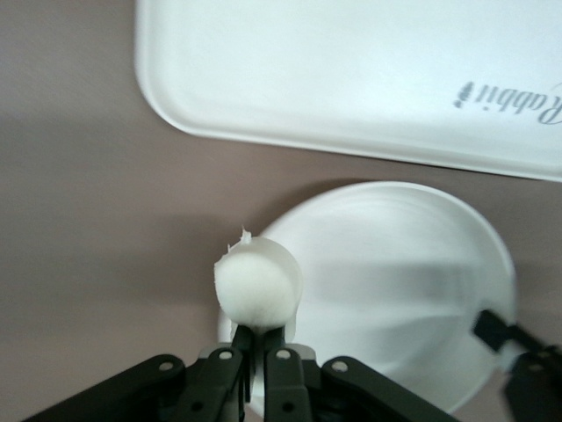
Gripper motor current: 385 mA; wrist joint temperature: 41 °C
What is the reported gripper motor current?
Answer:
The reported gripper motor current is 385 mA.
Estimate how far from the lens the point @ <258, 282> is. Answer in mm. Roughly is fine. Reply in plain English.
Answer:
The camera depth at the point @ <258, 282> is 134 mm.
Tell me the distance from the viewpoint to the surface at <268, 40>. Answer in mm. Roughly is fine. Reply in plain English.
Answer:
The camera sees the surface at <268, 40> at a depth of 193 mm.
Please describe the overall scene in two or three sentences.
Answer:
The view looks down on a plain greyish-brown surface holding a round white dish and a white tray with rounded corners and grey lettering that appears upside down. In the foreground, a black gripper grasps a rounded white object with a ragged tip. Part of another black mechanical device is visible at the right edge.
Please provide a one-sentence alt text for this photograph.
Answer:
A black robotic gripper holds a soft-looking, rounded white object beside a round white dish and a white tray.
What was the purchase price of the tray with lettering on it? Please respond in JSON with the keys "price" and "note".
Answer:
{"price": null, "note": "The price of the tray cannot be determined from the photo."}
